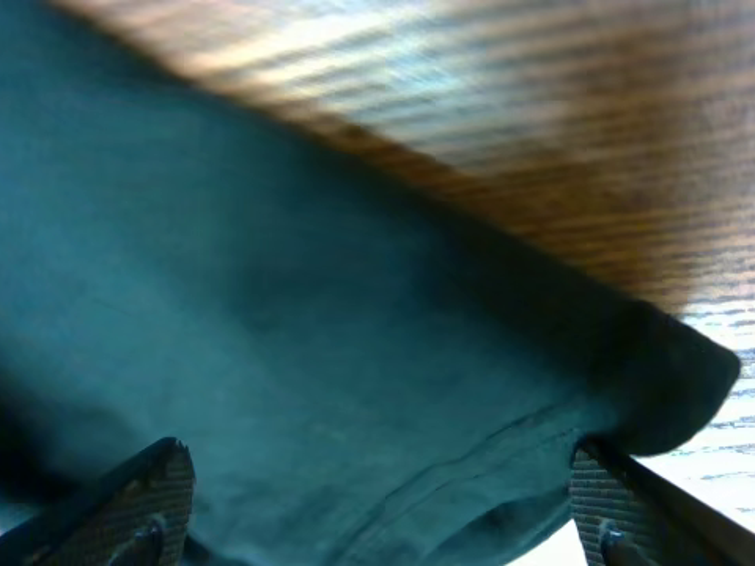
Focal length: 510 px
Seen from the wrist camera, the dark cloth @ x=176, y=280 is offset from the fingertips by 5 centimetres to the left.
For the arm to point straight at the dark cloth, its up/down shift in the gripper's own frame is 2 centimetres up.
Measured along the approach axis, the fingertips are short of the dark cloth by 4 centimetres.
